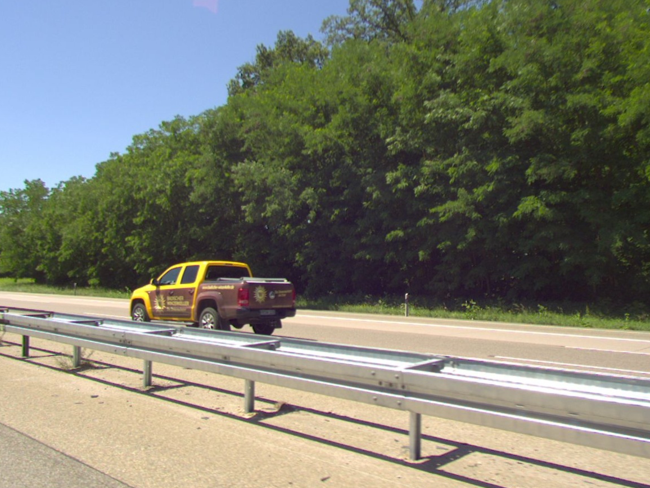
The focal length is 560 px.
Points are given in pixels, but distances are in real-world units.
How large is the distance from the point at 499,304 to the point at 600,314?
4743mm

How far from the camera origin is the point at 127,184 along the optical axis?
4772cm

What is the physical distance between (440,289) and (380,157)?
8.15 metres

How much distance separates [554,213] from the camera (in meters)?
24.8

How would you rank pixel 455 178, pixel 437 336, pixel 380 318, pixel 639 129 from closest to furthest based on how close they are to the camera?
pixel 380 318
pixel 437 336
pixel 639 129
pixel 455 178

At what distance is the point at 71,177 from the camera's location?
62156 millimetres

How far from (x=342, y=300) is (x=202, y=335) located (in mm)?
4973

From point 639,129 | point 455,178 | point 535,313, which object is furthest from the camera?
point 455,178

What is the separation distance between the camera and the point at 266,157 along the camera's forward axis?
35.6m

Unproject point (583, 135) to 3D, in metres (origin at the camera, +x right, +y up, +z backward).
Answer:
(10.81, 4.38, -23.58)

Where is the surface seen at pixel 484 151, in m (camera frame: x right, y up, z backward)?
(7.65, 4.31, -26.95)

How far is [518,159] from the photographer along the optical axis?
86.4 ft

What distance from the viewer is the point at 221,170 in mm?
38872

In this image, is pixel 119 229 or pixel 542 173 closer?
pixel 542 173

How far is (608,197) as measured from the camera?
24.8 m

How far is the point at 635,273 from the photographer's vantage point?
2719 cm

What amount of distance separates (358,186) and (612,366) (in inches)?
895

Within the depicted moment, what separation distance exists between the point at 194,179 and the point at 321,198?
46.7ft

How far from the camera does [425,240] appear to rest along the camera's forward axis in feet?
101

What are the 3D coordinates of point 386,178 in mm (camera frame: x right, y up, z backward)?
(3276, 3413, -30346)

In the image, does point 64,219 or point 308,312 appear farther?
point 64,219

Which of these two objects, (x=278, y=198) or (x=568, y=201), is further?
(x=278, y=198)

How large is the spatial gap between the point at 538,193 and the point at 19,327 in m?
23.2
